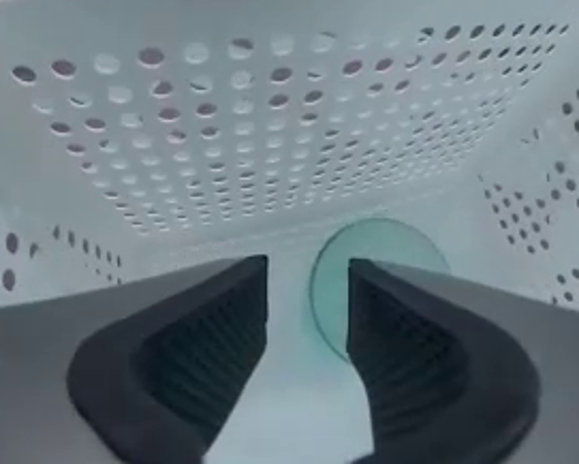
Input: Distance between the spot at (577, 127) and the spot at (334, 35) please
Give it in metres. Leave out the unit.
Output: 0.195
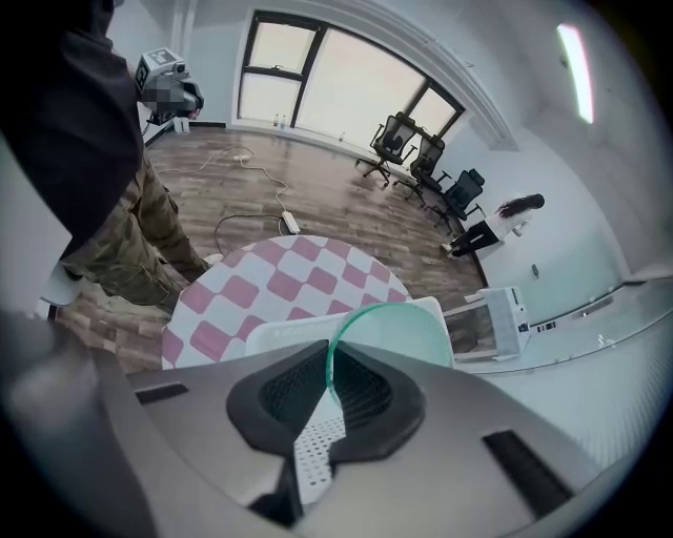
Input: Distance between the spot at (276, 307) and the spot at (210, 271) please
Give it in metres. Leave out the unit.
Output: 0.197
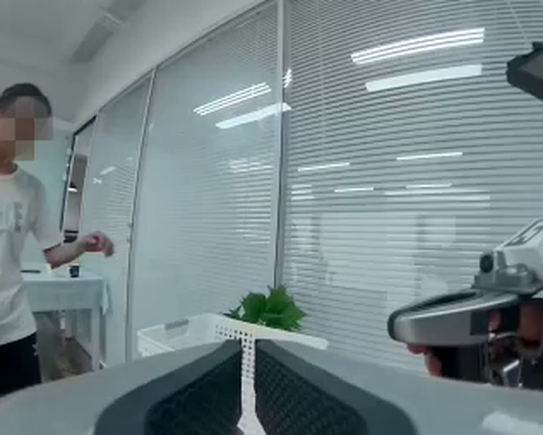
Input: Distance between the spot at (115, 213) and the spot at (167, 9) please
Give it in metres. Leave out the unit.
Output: 1.842
